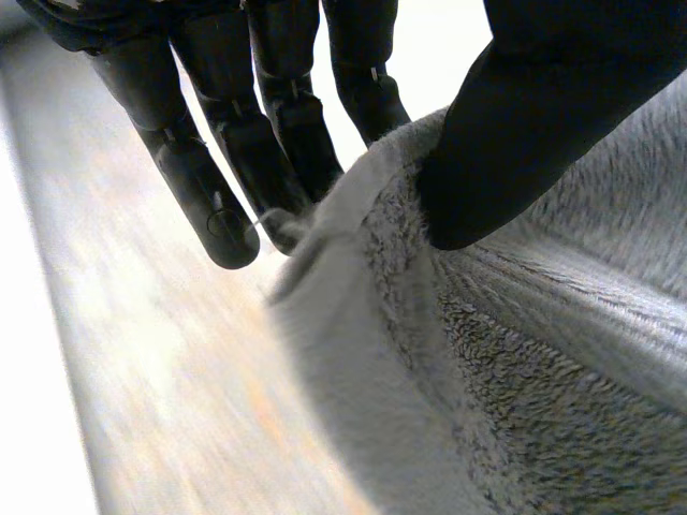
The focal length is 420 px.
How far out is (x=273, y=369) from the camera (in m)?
0.55

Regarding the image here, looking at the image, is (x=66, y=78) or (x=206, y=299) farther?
(x=66, y=78)

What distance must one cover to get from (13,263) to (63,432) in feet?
1.05

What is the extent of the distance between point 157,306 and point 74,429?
19.1 cm

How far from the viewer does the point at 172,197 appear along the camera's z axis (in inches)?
29.12

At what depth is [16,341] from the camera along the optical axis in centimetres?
61.0

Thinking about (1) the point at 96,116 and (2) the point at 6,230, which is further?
(1) the point at 96,116

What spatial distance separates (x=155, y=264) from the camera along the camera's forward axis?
0.67 metres

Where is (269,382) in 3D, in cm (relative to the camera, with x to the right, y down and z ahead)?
(-9.6, 15.7, 54.3)

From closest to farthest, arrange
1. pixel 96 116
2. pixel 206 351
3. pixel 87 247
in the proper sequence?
pixel 206 351 → pixel 87 247 → pixel 96 116

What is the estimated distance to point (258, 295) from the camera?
61.1 cm

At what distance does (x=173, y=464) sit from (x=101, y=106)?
30.68 inches

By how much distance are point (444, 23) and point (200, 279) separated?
70.3 cm

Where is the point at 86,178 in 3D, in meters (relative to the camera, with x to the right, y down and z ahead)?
(-0.496, -0.159, 0.804)

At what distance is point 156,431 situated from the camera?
21.11 inches

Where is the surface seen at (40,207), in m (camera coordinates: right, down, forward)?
(-0.572, -0.101, 0.785)

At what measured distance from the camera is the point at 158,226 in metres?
0.71

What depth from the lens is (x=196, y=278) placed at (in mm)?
644

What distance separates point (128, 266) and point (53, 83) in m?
0.64

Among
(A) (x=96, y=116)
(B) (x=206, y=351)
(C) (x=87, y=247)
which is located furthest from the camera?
(A) (x=96, y=116)

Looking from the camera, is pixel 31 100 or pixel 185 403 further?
pixel 31 100

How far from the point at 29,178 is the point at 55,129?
0.453ft

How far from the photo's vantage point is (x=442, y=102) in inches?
29.39
